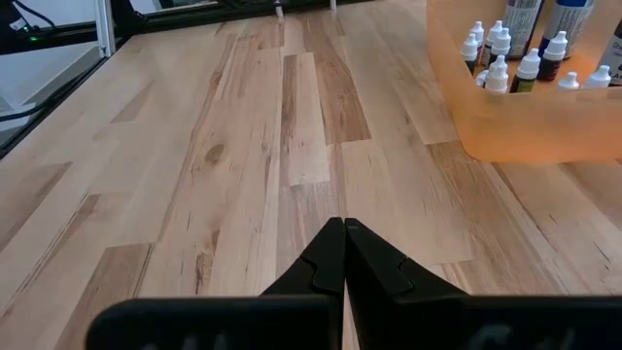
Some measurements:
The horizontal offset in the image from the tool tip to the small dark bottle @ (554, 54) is 9in right.
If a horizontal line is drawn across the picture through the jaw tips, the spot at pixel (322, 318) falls below it.
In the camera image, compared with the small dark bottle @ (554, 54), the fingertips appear lower.
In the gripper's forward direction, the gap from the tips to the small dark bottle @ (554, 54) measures 10in.
